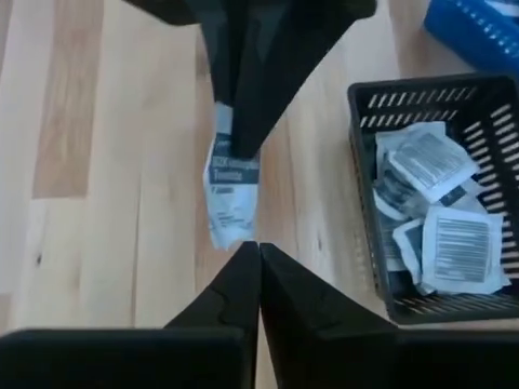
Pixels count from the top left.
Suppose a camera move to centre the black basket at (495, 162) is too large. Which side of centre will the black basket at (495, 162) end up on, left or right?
left
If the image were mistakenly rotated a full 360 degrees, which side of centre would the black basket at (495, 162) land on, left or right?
right
